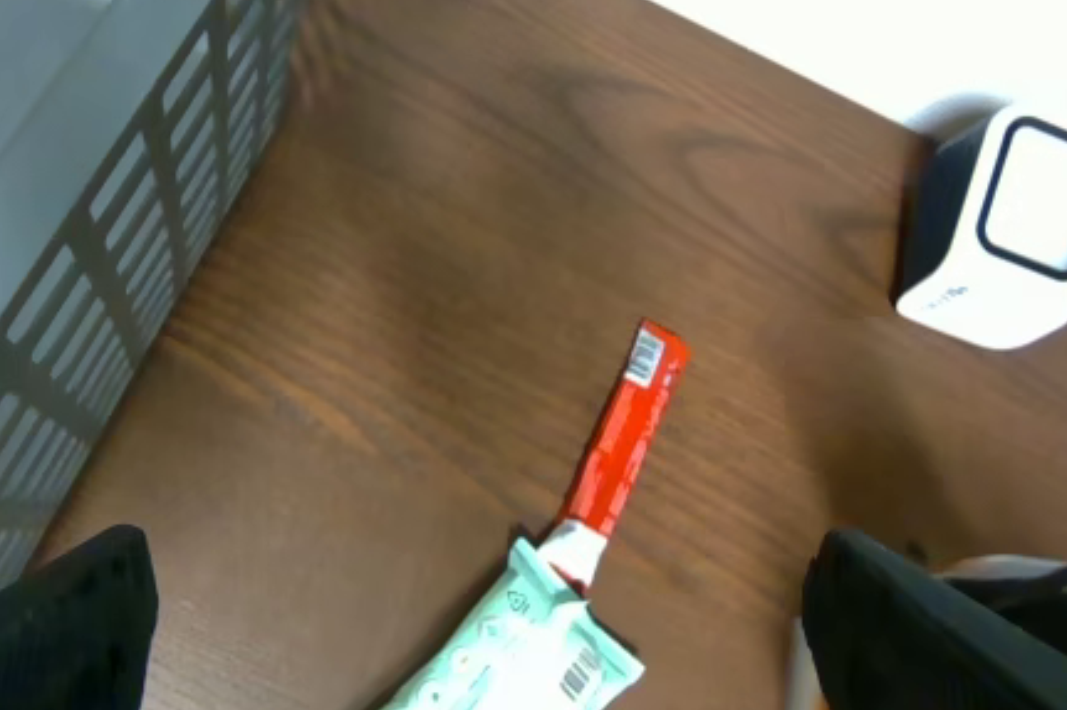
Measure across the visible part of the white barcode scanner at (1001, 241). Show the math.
Physical span ≈ 13.4 cm
Endpoints: (969, 339), (1041, 120)
Span in the image = √((1041 − 969)² + (339 − 120)²) = 231 px
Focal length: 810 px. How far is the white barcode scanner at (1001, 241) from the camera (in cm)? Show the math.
Depth = focal length × physical span / span in the image = 810 × 13.4 / 231 = 47.0 cm
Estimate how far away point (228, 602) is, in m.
0.376
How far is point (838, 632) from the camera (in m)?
0.088
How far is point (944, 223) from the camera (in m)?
0.473
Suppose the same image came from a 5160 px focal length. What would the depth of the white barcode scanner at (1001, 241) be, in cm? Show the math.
Depth = focal length × physical span / span in the image = 5160 × 13.4 / 231 = 299.3 cm
